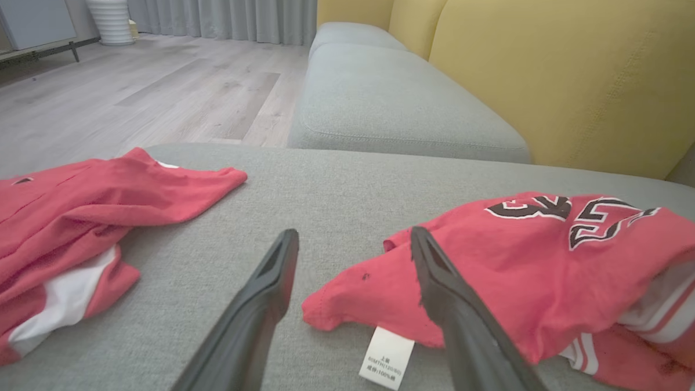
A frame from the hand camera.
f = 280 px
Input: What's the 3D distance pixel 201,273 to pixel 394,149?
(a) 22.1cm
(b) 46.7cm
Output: (b) 46.7cm
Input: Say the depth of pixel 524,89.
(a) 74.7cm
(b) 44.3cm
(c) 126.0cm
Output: (a) 74.7cm
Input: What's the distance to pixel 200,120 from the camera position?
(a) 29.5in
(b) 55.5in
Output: (b) 55.5in
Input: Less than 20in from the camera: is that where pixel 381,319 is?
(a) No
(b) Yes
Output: (b) Yes
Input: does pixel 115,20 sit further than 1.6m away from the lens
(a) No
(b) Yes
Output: (b) Yes
